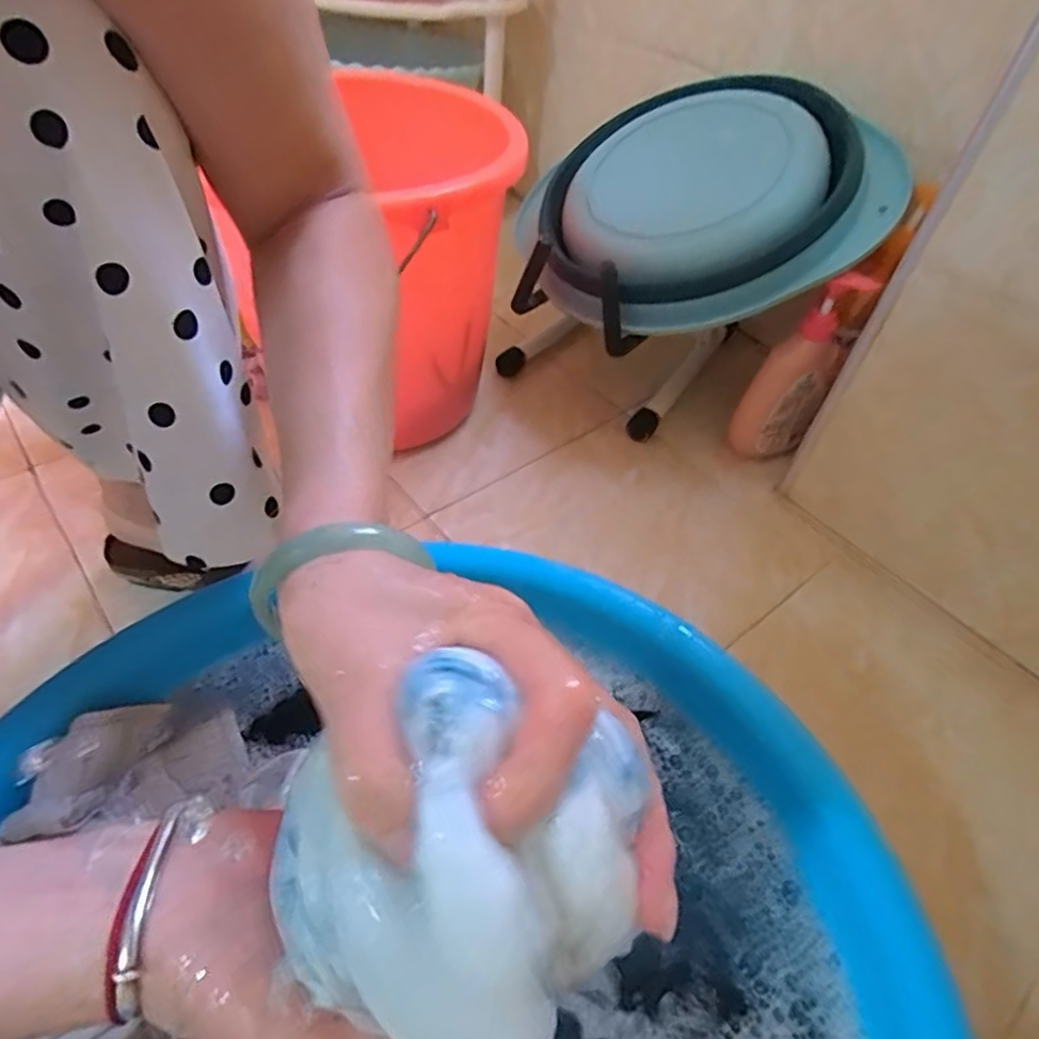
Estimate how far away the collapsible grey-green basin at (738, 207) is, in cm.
71.4
